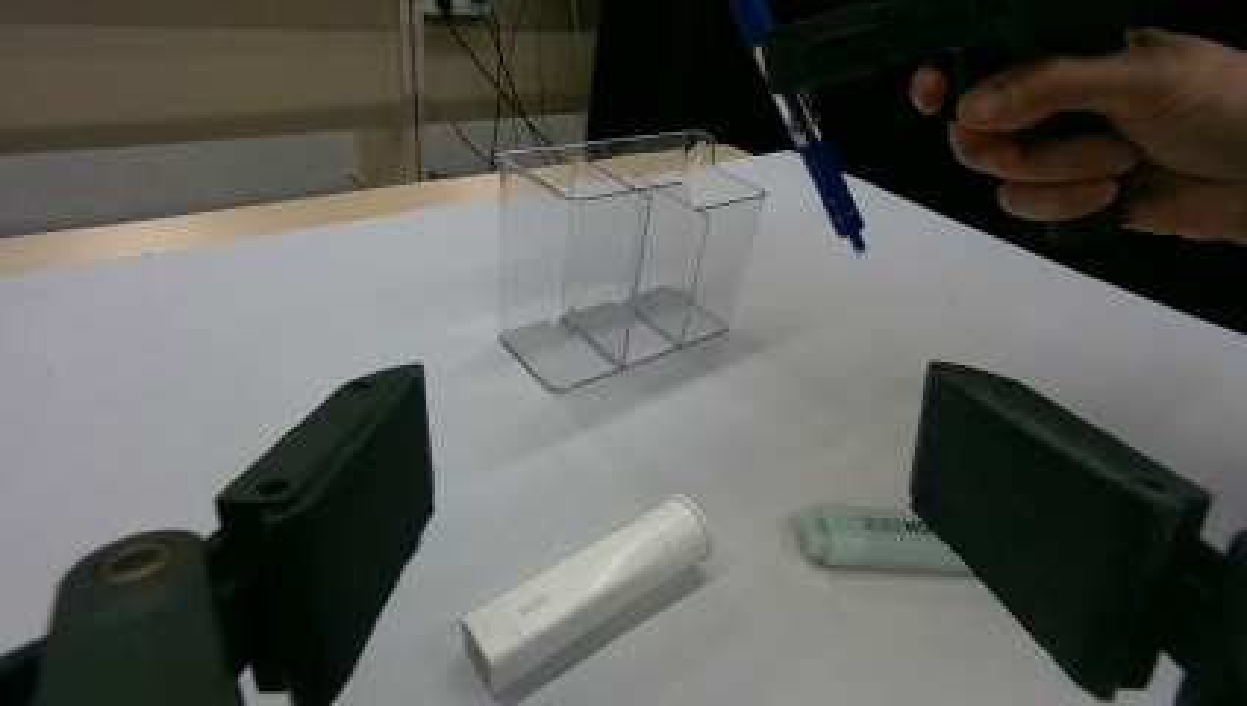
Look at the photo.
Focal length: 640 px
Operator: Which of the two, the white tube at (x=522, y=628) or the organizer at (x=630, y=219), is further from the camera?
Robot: organizer
